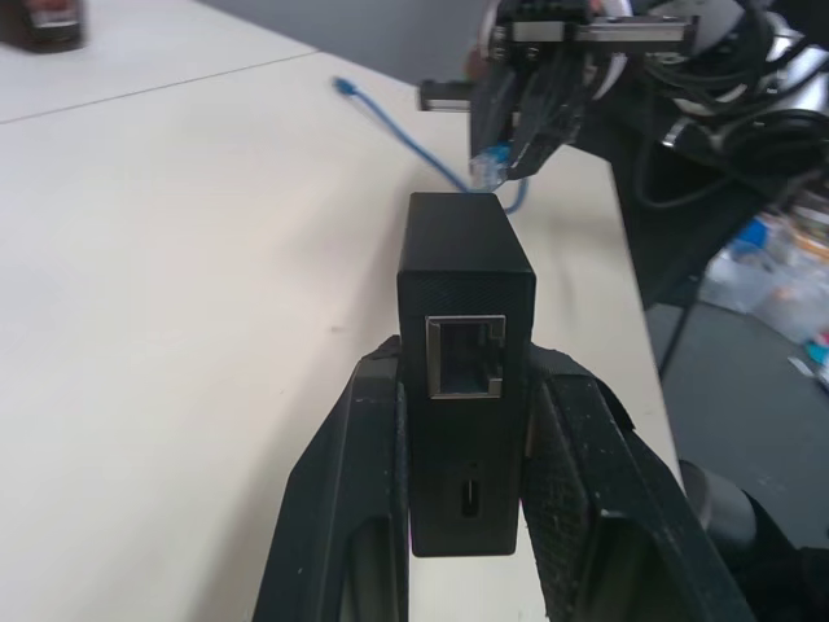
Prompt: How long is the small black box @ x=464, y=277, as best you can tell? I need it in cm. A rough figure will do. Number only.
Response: 7

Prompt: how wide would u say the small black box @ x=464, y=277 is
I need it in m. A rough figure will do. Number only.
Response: 0.02

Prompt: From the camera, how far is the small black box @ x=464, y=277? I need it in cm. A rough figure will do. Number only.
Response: 7

